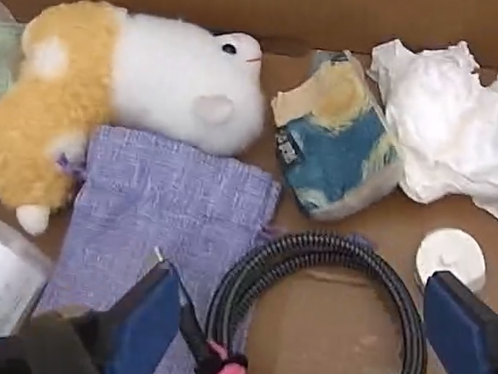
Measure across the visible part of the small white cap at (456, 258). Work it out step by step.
Actual size ≈ 2.7 cm
Opposite edges: (417, 254), (484, 262)
Size in the image = sqrt((484 - 417)^2 + (262 - 254)^2) = 67 px
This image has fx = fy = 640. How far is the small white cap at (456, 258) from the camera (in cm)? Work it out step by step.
Distance = focal length * actual size / size in the image = 640 * 2.7 / 67 = 25.8 cm
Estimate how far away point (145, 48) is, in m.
0.265
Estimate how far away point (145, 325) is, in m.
0.106
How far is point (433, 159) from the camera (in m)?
0.247
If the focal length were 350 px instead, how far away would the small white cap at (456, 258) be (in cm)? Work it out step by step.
Distance = focal length * actual size / size in the image = 350 * 2.7 / 67 = 14.1 cm
